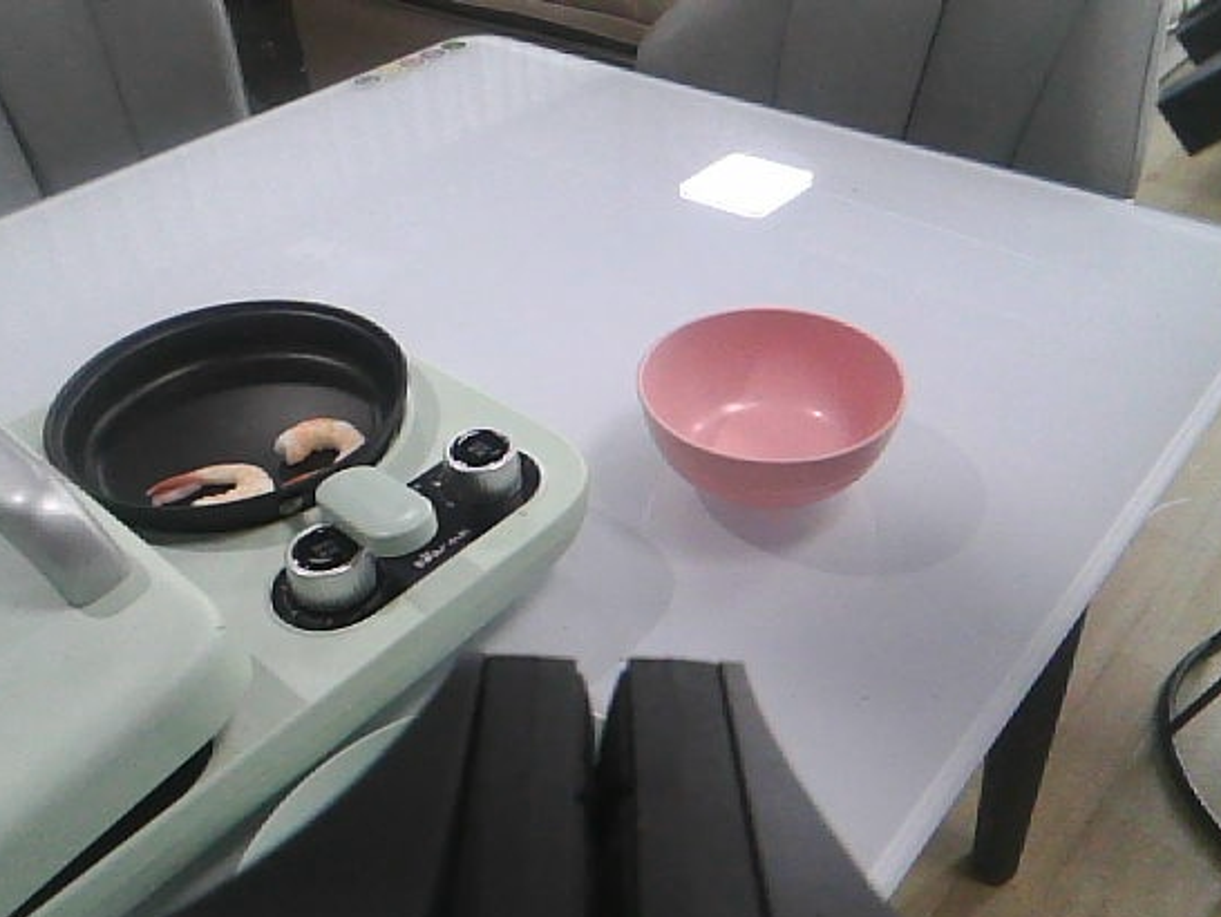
Do you know how wide the pink bowl seen at (772, 403) is? [centimetres] 12.9 centimetres
How far from the camera would you say the round black pan seen at (202, 390) is? [centimetres] 57.5 centimetres
Checking: how far is the round black pan seen at (202, 390) from the pink bowl seen at (772, 403)? [centimetres] 30.5 centimetres
